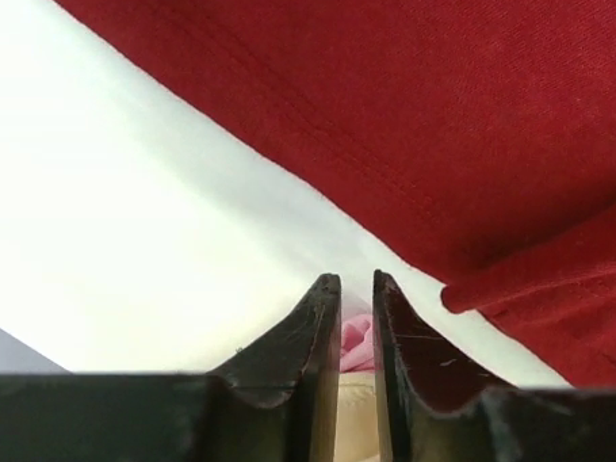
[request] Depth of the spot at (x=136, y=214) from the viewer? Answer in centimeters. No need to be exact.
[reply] 19 cm
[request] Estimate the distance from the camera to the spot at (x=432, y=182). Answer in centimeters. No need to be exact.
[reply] 14 cm
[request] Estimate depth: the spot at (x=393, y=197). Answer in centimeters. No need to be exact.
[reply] 14 cm
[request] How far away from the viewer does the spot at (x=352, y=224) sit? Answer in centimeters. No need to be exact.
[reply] 16 cm
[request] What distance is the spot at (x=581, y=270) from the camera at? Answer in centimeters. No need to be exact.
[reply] 12 cm
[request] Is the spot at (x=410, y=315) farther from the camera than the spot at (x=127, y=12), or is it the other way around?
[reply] the spot at (x=127, y=12)
